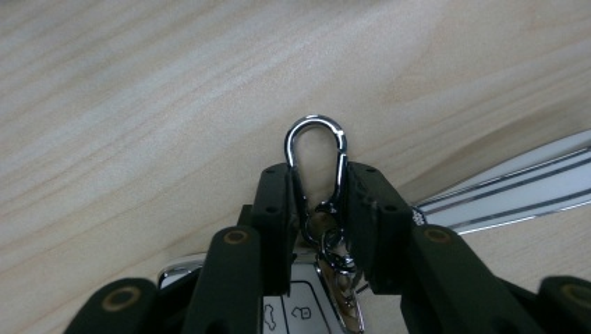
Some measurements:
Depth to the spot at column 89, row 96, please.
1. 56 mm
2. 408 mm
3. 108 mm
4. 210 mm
3
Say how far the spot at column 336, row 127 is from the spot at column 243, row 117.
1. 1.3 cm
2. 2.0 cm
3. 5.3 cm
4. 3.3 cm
4
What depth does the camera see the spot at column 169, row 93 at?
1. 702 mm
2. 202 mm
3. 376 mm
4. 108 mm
4
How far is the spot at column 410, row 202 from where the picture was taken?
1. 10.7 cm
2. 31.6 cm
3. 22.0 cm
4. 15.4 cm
1
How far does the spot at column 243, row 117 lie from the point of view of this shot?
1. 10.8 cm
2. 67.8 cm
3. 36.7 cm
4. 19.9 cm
1
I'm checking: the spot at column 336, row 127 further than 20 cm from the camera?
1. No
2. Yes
1
